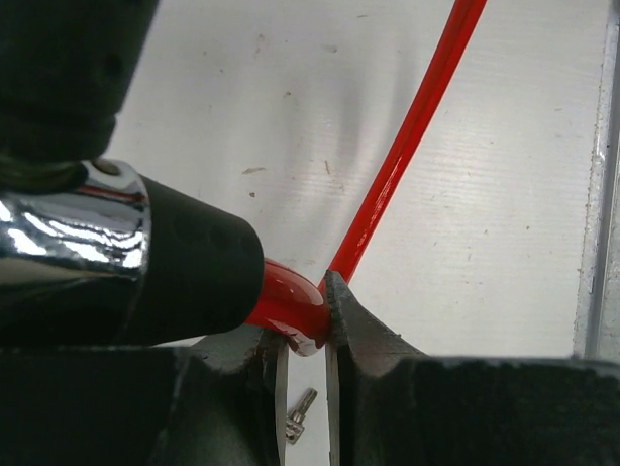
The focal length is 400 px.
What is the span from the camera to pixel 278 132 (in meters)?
0.269

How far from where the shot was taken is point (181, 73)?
26.7cm

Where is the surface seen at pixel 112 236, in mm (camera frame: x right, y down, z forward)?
(-29, 0, 58)

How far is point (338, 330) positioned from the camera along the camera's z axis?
0.298ft

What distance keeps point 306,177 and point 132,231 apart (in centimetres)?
21.5

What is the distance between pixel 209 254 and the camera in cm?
7.0

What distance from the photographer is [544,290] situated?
0.899ft

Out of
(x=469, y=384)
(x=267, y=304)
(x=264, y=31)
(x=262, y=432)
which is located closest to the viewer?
(x=469, y=384)

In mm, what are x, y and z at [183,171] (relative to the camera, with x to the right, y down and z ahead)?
(-86, -42, 269)

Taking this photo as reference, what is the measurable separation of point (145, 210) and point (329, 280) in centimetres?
7.7

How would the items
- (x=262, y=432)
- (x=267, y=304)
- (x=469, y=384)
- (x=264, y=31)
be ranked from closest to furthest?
(x=469, y=384), (x=262, y=432), (x=267, y=304), (x=264, y=31)

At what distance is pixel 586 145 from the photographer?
0.888ft

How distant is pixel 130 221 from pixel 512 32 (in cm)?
29.8

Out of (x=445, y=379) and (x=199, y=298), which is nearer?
(x=445, y=379)

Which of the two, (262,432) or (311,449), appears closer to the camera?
(262,432)

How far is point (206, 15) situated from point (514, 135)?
0.225 m

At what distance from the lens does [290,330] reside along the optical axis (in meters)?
0.102

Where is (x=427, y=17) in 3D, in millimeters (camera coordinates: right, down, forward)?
(80, -146, 267)

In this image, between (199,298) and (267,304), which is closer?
(199,298)

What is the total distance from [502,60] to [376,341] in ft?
0.857

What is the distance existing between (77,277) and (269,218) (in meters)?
0.216

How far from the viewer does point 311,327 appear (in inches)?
4.09

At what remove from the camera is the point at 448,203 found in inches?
10.69
